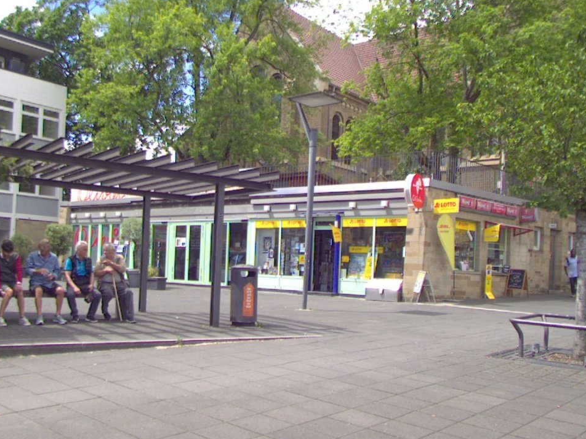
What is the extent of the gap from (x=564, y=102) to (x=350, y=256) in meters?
12.9

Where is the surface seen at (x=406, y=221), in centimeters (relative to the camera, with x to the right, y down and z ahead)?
(354, 6, 1996)

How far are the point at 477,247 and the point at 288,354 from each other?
49.8ft

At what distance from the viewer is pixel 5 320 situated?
9.02 meters

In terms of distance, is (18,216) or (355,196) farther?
(18,216)

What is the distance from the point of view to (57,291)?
31.0 feet

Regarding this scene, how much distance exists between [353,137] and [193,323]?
1633 cm

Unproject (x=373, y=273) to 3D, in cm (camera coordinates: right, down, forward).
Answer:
(261, 171, 2036)

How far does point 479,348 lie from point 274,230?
14.1 metres

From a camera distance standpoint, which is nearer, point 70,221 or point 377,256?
point 377,256

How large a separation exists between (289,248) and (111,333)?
14841 mm

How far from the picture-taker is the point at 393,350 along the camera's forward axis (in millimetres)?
8587

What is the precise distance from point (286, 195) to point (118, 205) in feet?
31.9

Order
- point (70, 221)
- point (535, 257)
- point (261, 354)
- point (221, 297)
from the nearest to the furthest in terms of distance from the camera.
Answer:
point (261, 354) → point (221, 297) → point (535, 257) → point (70, 221)

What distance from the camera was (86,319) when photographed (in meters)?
9.89

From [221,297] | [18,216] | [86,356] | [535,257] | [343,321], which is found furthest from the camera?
[18,216]

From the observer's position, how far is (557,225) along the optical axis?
83.2 ft

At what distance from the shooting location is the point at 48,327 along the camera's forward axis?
27.8ft

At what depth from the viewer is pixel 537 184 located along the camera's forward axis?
10.3 meters

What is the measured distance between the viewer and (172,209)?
1011 inches

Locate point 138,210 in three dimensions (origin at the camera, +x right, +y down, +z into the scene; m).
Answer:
(-6.94, -0.38, 26.84)

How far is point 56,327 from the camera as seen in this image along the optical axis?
8478 millimetres

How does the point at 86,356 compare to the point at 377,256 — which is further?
the point at 377,256
